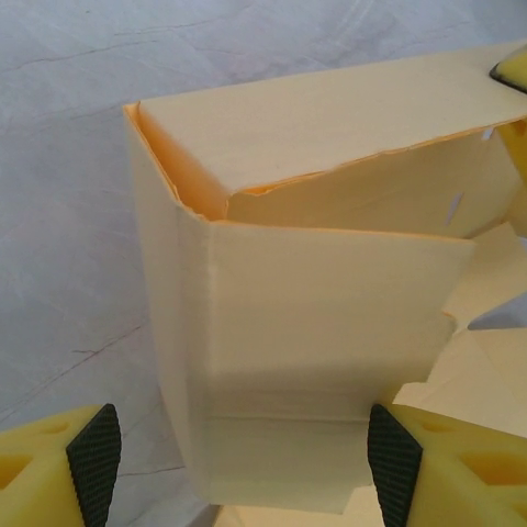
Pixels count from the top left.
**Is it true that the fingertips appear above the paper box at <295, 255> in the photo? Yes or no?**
No.

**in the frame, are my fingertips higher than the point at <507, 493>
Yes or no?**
Yes.

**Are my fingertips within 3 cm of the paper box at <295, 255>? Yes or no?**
No.

